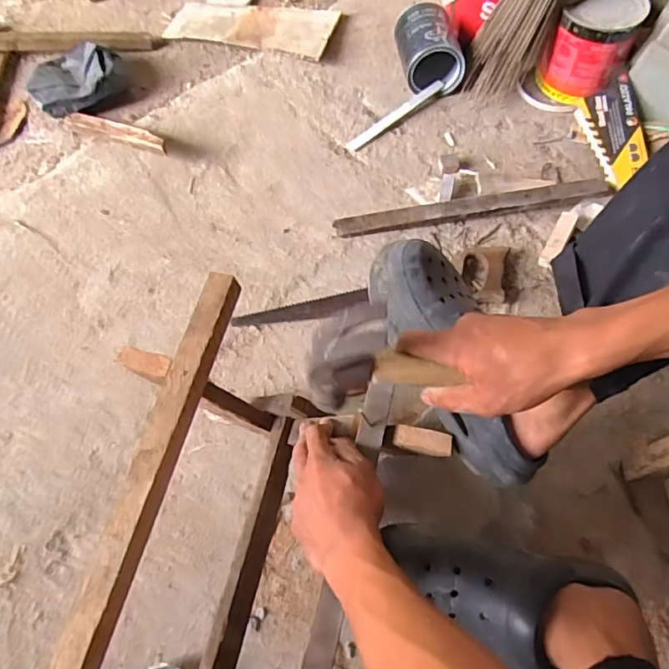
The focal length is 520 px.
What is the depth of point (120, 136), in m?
0.90
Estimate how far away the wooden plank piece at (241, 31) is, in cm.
108.4
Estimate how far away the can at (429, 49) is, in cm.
99.3
